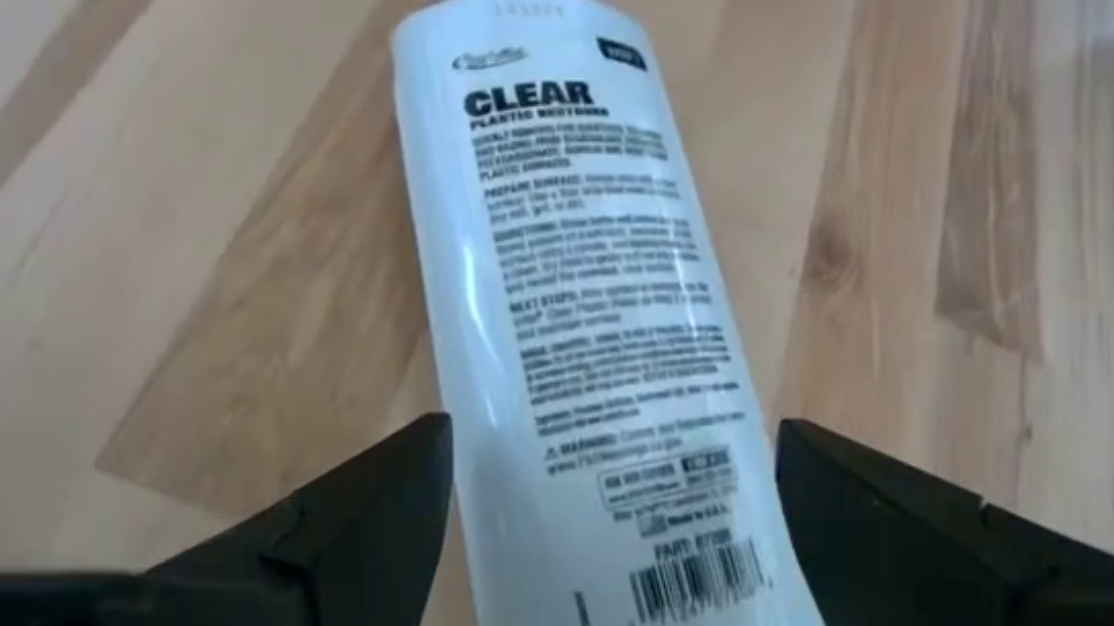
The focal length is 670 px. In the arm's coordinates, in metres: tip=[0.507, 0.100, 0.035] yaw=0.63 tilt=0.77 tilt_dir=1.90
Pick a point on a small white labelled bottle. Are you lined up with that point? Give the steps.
Small white labelled bottle: pixel (603, 328)
Going straight down, the gripper lands at: (600, 453)
Gap right in the image ≈ 0.001 m
Gap up in the image ≈ 0.024 m
Image right, in the arm's axes = (cos(yaw), sin(yaw)) = (cos(0.63), sin(0.63)) = (0.808, 0.589)
Image up, in the arm's axes = (-sin(yaw), cos(yaw)) = (-0.589, 0.808)
Move = gap right × image right + gap up × image up = 0.001 × (0.808, 0.589) + 0.024 × (-0.589, 0.808) = (-0.013, 0.020) m
New position = tip + move = (0.507, 0.100) + (-0.013, 0.020) = (0.494, 0.120) m
Distance to move = √((-0.013)² + 0.020²) = 0.024 m
Lined up (within 0.02 m)? 0.024 ≥ 0.02, so no
